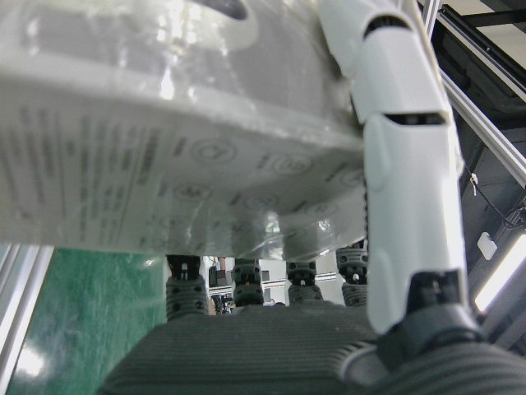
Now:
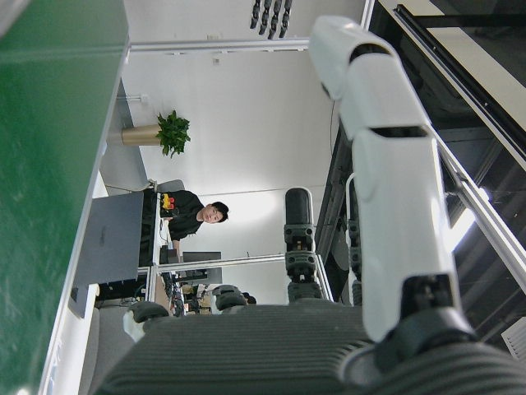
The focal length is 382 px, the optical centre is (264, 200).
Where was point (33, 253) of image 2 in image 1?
hidden
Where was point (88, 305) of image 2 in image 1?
hidden
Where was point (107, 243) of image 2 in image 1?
hidden
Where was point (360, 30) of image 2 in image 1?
moved
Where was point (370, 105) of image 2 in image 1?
moved
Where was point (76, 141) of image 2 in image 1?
hidden
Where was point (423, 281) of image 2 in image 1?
on the gripper
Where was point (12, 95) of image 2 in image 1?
hidden
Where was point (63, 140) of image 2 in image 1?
hidden
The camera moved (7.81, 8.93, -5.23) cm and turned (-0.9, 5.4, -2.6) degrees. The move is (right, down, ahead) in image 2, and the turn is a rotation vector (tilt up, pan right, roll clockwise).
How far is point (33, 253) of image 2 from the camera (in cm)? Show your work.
Match in image 1: hidden, so can't triangulate
Estimated depth: about 36.4 cm
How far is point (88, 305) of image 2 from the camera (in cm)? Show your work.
Match in image 1: hidden, so can't triangulate
Estimated depth: about 122.0 cm
